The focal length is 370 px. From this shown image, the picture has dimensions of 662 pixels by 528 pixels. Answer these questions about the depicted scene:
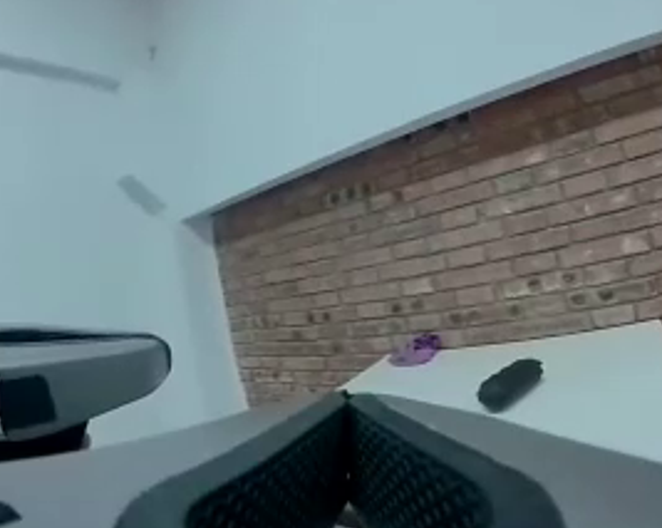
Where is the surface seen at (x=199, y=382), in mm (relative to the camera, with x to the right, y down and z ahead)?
(-560, 517, 1562)

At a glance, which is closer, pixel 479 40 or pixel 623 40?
pixel 623 40

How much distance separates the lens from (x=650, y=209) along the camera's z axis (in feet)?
2.40

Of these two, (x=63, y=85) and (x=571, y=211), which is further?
(x=63, y=85)

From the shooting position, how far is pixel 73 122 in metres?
1.31

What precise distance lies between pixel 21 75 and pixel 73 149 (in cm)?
38.9

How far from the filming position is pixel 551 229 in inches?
34.65

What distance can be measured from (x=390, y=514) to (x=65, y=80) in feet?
6.07

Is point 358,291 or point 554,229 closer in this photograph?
point 554,229

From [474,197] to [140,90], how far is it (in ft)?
5.03

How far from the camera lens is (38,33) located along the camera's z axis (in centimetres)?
118.7

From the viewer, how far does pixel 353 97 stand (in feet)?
3.28

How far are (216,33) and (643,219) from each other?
1572 mm

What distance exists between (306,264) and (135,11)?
153.5 cm

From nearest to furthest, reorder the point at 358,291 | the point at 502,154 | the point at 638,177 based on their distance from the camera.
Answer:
the point at 638,177 < the point at 502,154 < the point at 358,291

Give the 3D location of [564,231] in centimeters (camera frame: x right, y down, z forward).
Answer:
(59.6, -7.0, 86.2)

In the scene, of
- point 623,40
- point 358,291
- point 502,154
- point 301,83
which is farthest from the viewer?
point 358,291

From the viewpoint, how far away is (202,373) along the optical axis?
5.177 ft

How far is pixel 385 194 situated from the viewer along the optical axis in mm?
1150

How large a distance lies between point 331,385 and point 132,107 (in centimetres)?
145.8

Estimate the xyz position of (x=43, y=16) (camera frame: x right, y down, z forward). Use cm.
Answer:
(-128.3, -103.4, 119.3)

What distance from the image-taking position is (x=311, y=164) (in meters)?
1.14

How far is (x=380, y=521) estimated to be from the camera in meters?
0.09
